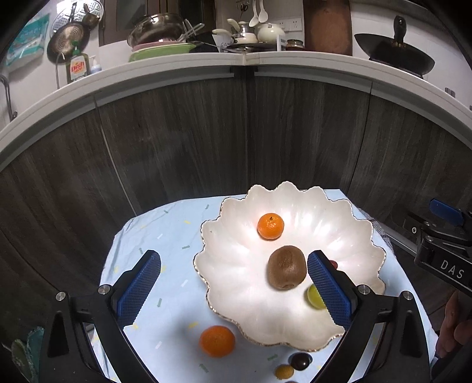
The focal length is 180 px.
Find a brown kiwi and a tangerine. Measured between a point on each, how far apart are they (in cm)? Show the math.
Brown kiwi: at (286, 267), depth ≈ 22.3 cm
Tangerine: at (270, 226), depth ≈ 29.5 cm
Offset across the image ≈ 4.7 cm
Depth offset = 29.5 - 22.3 = 7.2 cm
Straight-line distance = √(offset across the image² + depth offset²) = √(4.7² + 7.2²) = 8.6 cm
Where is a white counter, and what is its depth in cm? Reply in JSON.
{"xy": [245, 59], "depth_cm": 42.0}
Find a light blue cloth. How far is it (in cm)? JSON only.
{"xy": [165, 236], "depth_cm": 33.3}
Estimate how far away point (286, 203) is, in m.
0.332
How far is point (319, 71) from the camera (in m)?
0.317
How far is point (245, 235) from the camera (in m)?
0.311
